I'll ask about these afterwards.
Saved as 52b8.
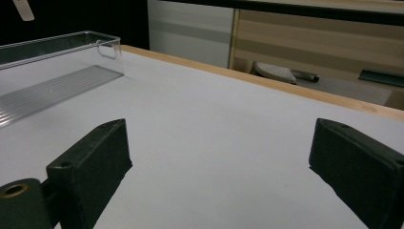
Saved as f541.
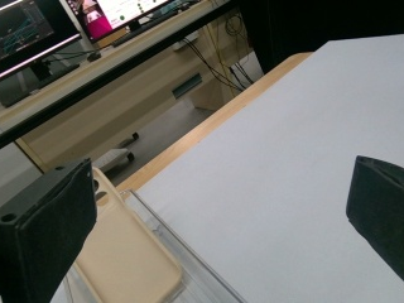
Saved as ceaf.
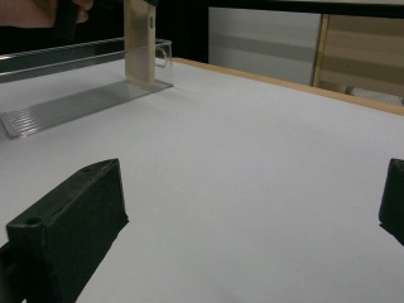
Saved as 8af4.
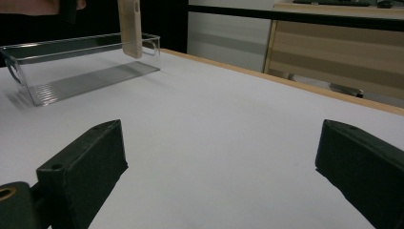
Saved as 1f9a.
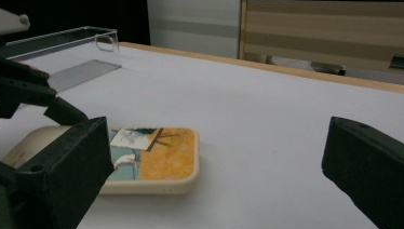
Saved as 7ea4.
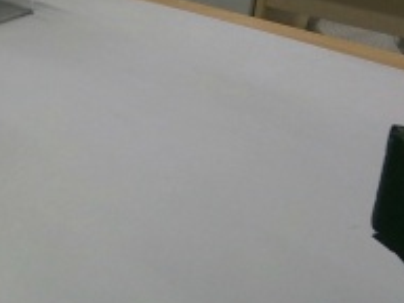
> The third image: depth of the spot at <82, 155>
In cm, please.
30.0 centimeters
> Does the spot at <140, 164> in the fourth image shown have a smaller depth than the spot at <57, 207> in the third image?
nope
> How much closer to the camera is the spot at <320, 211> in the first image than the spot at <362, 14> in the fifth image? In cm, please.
96.8 centimeters
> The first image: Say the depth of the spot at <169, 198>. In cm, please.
19.4 centimeters
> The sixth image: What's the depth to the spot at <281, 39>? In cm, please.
44.3 centimeters
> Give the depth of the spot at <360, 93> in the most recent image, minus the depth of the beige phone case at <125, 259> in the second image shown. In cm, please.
8.4 centimeters
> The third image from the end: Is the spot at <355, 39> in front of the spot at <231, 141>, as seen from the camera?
nope
